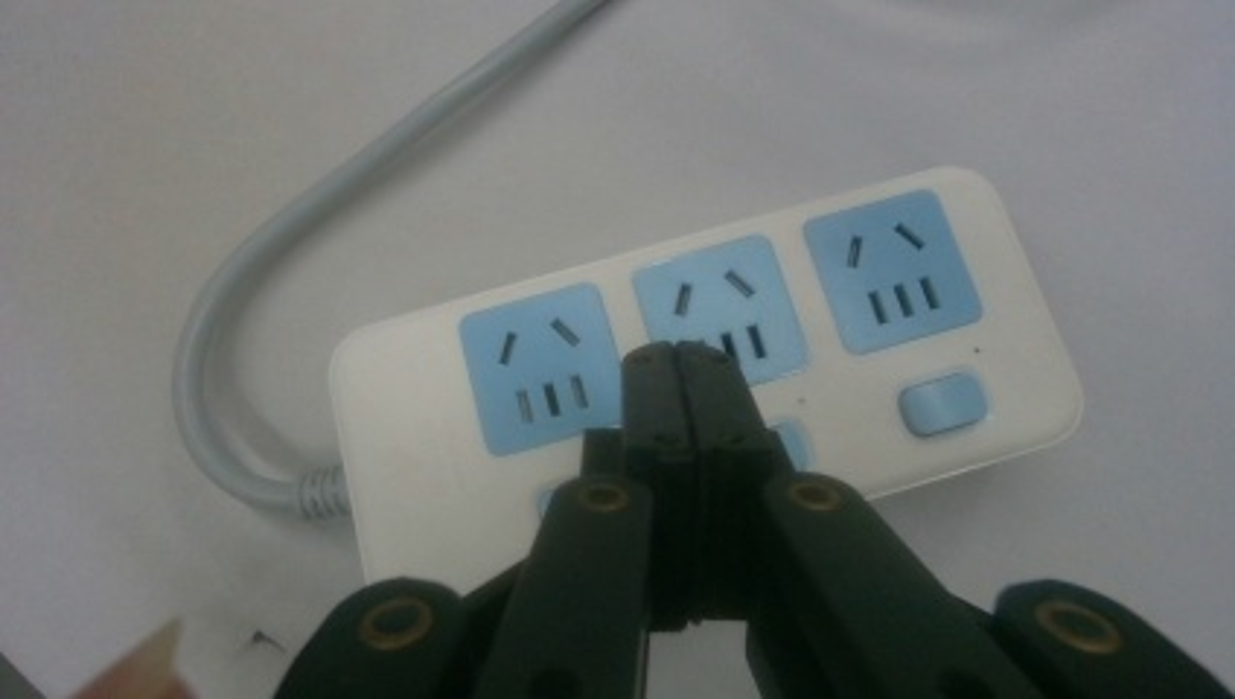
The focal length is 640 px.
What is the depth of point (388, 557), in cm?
13.8
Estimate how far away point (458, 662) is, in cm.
5.4
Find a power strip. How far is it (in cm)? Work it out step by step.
Location: (863, 292)
Edges: (350, 482), (1042, 295)
Size in pixels = sqrt((1042 - 350)**2 + (482 - 295)**2) = 717 px
Physical size ~ 16.3 cm
Depth = focal length * physical size / size in pixels = 640 * 16.3 / 717 = 14.5 cm
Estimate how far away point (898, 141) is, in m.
0.185
